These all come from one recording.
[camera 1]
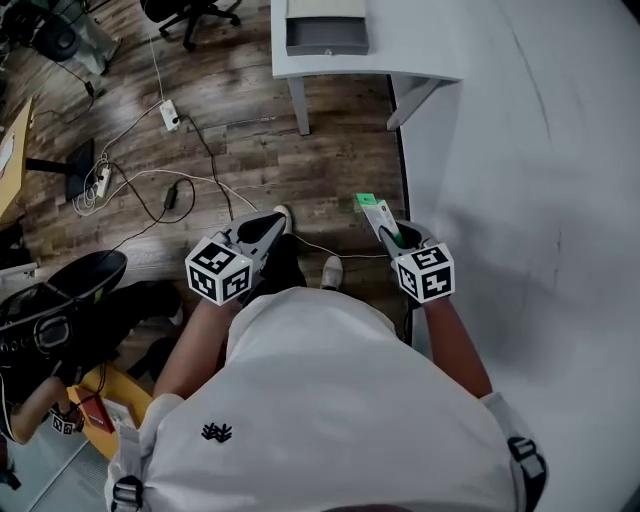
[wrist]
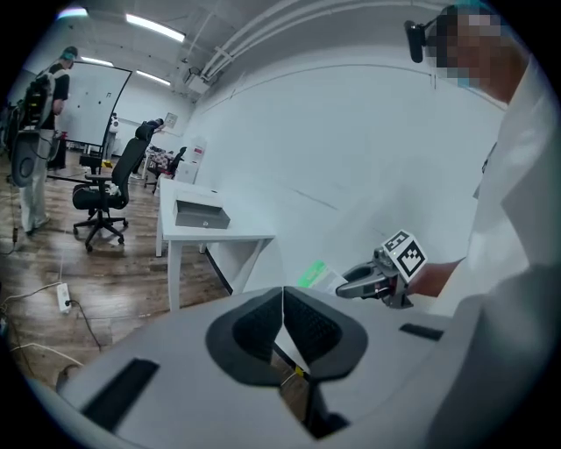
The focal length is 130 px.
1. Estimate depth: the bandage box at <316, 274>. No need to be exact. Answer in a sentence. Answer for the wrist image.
That's 0.25 metres.
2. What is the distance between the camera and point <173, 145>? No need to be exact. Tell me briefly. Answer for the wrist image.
Around 3.77 metres.
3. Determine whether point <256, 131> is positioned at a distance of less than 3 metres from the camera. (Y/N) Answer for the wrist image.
Y
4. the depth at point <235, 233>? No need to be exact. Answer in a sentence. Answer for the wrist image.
Point <235, 233> sits about 0.61 metres away.
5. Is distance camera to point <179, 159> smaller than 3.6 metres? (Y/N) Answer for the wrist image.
Y
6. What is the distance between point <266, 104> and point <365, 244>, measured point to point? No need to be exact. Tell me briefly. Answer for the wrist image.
1.43 metres
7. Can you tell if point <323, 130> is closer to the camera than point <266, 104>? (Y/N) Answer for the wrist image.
Y
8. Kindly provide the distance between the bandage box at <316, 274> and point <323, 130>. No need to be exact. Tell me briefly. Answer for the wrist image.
Close to 0.81 metres.
